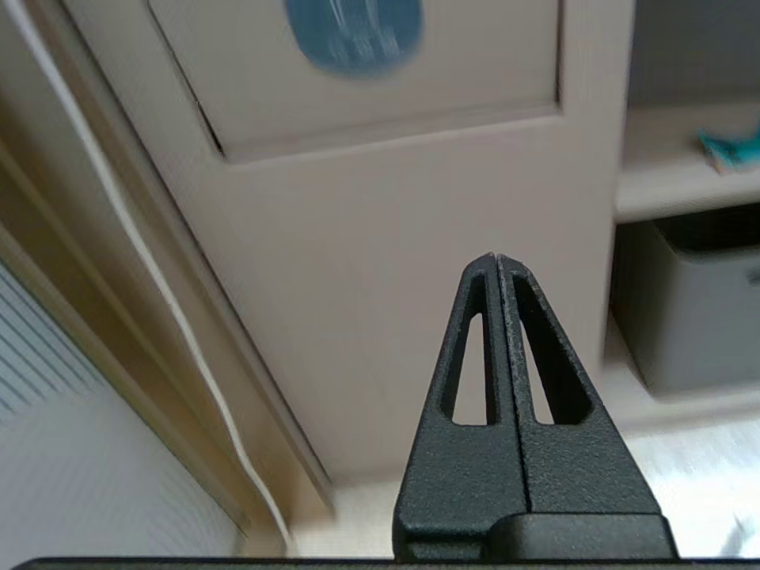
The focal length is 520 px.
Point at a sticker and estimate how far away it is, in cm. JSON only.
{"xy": [358, 34], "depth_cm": 39.1}
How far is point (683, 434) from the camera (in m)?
0.819
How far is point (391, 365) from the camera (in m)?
0.634
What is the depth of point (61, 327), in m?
0.427
